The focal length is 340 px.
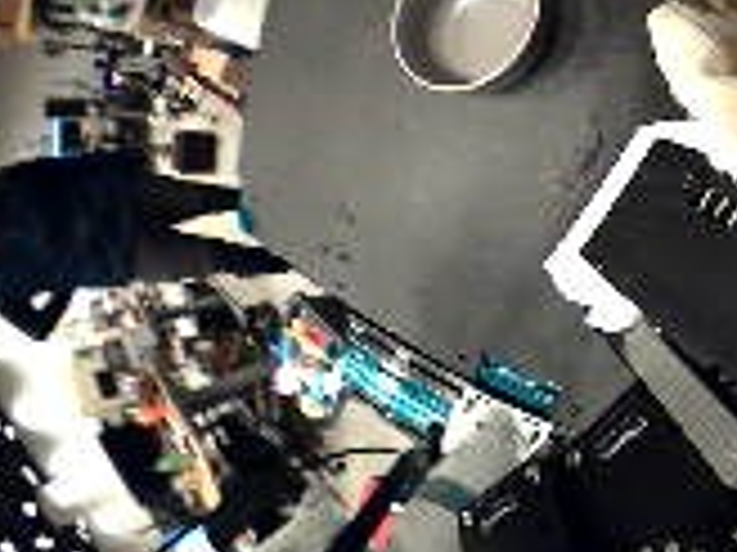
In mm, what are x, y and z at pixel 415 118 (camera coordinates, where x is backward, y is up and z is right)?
(-362, 174, 47)

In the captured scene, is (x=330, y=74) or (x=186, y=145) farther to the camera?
(x=186, y=145)

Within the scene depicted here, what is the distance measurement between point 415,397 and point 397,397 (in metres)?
0.045

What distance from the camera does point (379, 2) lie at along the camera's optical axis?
0.360m

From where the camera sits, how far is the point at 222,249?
1.446 metres

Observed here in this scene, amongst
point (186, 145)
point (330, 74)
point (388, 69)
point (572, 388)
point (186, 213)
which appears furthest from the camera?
point (186, 145)

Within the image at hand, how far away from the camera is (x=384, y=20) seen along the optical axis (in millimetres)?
362

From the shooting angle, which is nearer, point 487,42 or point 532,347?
point 487,42

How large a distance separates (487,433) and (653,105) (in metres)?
0.479

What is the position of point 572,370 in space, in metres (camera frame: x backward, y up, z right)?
(-0.306, -0.102, 0.193)

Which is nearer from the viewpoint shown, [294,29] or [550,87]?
[550,87]

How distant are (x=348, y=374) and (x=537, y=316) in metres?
0.466

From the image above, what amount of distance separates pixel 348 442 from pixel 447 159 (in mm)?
2507

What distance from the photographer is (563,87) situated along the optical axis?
0.244 metres

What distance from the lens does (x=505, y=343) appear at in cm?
35.1

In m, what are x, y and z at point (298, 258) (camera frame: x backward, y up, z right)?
(-0.567, 0.026, -0.111)

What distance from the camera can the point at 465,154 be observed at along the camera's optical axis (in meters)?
0.330

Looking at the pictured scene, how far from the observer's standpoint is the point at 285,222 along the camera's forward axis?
57.4 cm

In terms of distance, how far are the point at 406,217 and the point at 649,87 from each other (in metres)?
0.288

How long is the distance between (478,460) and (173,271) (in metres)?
1.264

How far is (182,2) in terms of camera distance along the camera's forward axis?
0.877 metres

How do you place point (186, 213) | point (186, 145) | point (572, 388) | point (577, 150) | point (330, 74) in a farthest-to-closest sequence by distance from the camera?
point (186, 145), point (186, 213), point (330, 74), point (572, 388), point (577, 150)

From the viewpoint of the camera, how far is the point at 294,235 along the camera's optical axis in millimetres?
563
